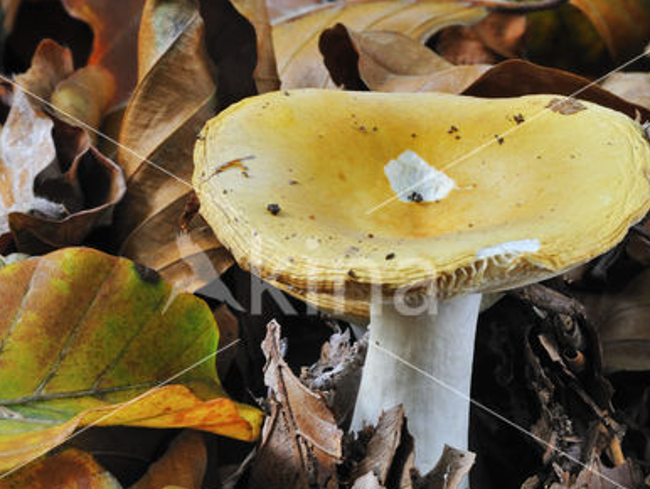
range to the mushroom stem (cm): 25.0
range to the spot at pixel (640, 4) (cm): 32.8
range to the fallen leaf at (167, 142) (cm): 27.5
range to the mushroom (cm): 24.3
